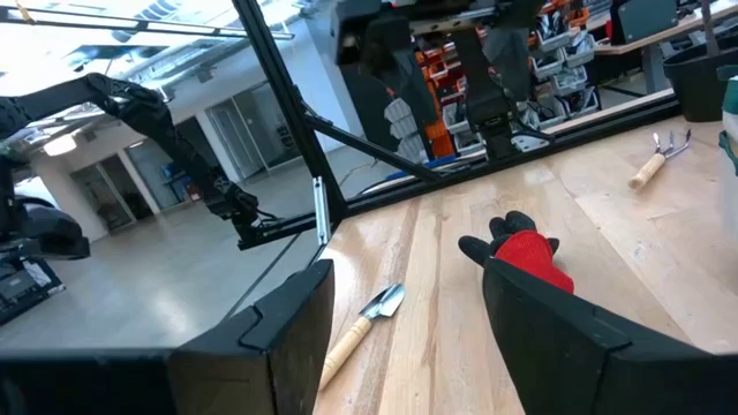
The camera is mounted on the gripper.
- So is point x=556, y=326 further from the camera than 0.11 m, would you say?
- no
- Camera distance of point x=620, y=334 in metres? Tell me briefly.
- About 0.062 m from the camera.
- Which one's nearer, point x=278, y=138 or point x=406, y=117? Tell me briefly.
- Pretty sure it's point x=406, y=117.
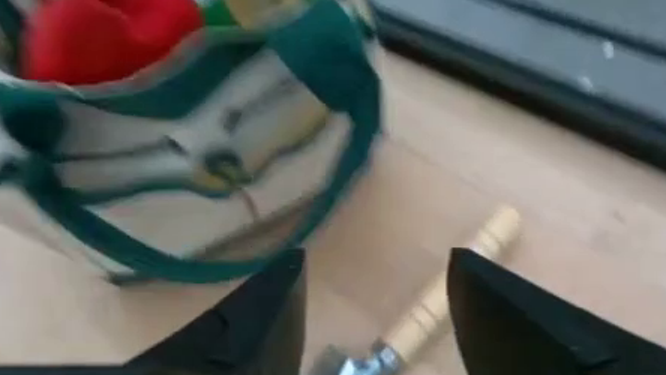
- So is point x=335, y=264 further from the camera than 0.1 m, would you say?
- yes
- Camera distance of point x=395, y=162 in metres? Tell me briefly.
- About 0.289 m from the camera.
- Which one's nearer, point x=177, y=80 or point x=525, y=180? Tell me briefly.
- Pretty sure it's point x=177, y=80.
